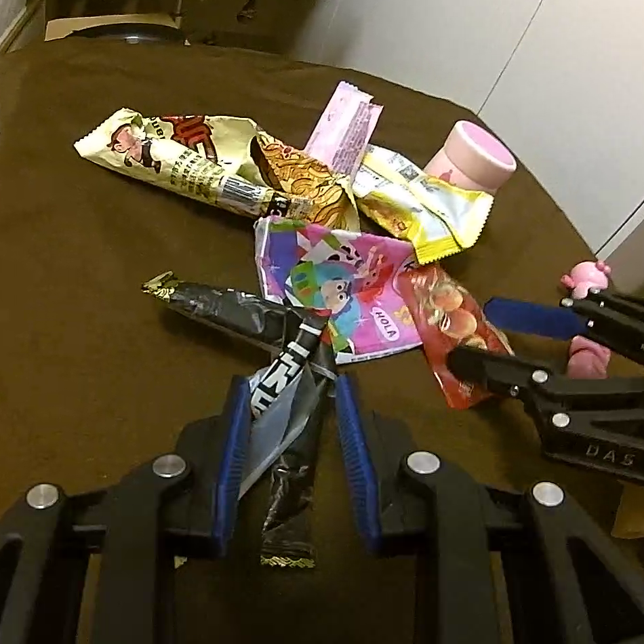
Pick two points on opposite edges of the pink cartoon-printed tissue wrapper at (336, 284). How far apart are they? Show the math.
True size ≈ 5.7 cm
Opposite edges: (332, 229), (343, 363)
Size in pixels = √((343 - 332)² + (363 - 229)²) = 134 px
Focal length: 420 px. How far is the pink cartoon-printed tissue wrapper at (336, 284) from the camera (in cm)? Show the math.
Distance from the camera = focal length · true size / size in pixels = 420 · 5.7 / 134 = 17.9 cm
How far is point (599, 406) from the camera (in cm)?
12.8
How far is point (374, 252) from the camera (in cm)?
19.1
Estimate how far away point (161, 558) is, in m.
0.054
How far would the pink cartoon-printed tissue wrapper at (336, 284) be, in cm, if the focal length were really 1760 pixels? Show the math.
Distance from the camera = focal length · true size / size in pixels = 1760 · 5.7 / 134 = 74.9 cm
